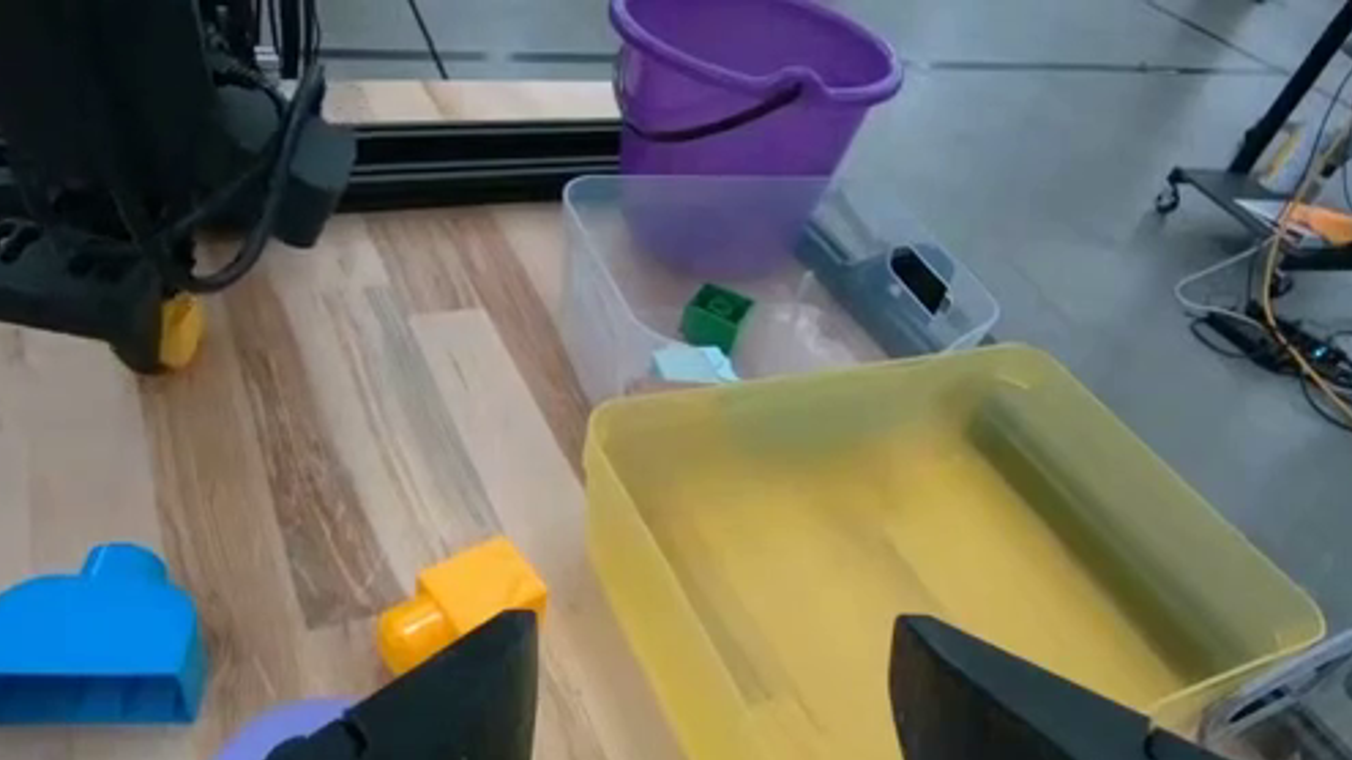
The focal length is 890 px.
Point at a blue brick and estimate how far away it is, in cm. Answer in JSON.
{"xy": [83, 654], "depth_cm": 27.5}
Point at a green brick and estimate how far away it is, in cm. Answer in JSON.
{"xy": [716, 315], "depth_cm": 48.5}
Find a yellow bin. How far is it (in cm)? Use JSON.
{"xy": [935, 487], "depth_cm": 45.6}
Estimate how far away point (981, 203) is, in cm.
279.4
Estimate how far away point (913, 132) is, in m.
3.07
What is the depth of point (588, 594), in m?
0.37
